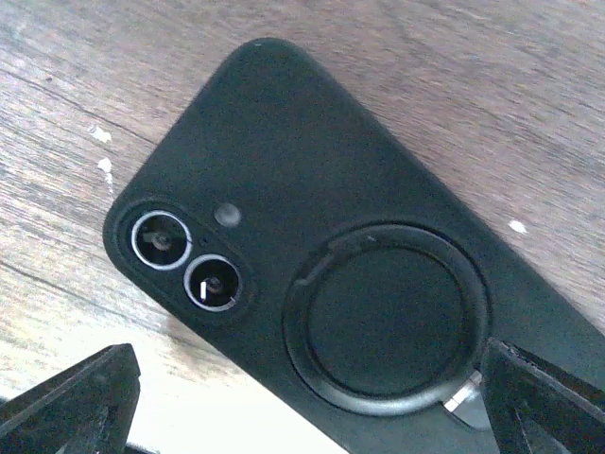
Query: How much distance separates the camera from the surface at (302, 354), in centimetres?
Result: Somewhere near 10.3 centimetres.
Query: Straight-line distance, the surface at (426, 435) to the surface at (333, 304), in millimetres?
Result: My estimate is 49 millimetres.
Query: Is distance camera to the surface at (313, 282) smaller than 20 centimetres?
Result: Yes
